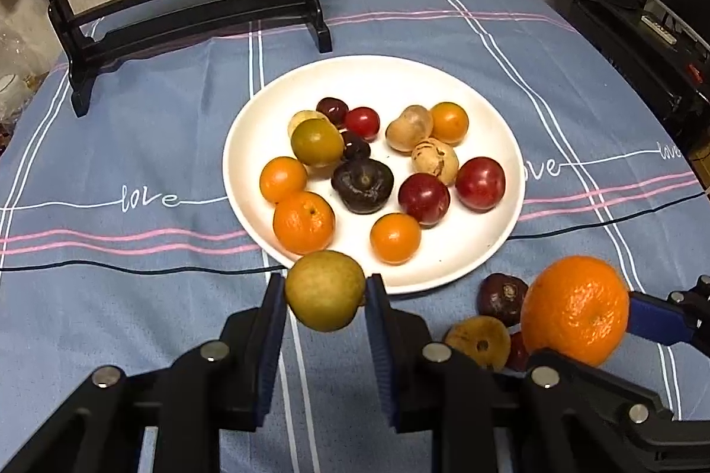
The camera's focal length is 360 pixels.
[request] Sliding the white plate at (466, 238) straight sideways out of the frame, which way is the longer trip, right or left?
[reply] Left
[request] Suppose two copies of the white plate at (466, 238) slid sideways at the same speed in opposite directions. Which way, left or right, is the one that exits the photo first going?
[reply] Right
